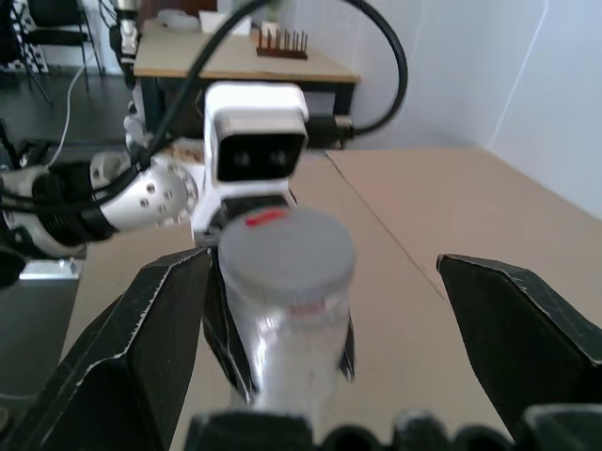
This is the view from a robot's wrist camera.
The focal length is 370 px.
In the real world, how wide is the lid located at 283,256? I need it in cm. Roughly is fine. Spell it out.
five centimetres

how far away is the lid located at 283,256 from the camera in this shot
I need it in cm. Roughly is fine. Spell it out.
thirteen centimetres

